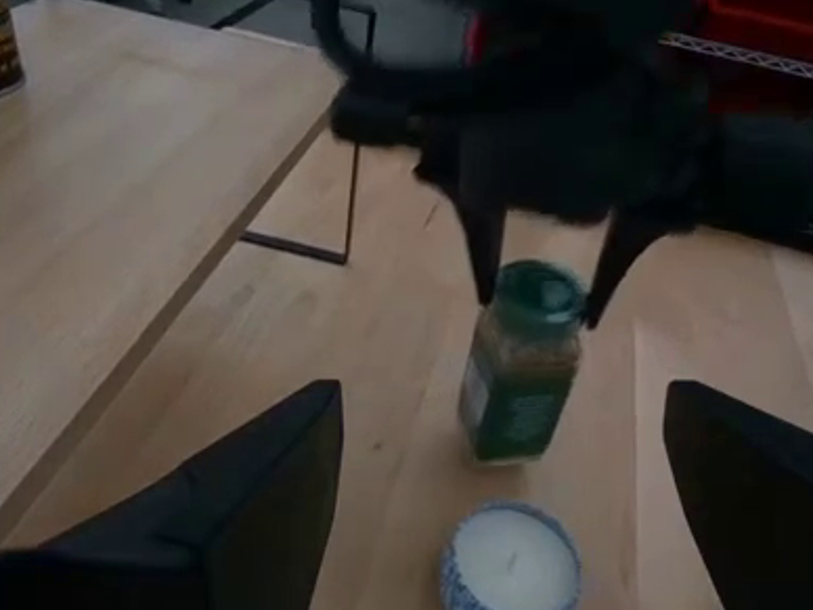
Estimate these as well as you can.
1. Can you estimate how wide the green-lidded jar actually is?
4.9 cm
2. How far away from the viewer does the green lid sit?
31.0 cm
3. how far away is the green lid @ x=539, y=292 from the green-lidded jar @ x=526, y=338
2.2 cm
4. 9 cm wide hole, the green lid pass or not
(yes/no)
yes
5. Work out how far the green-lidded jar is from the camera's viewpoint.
30.4 cm
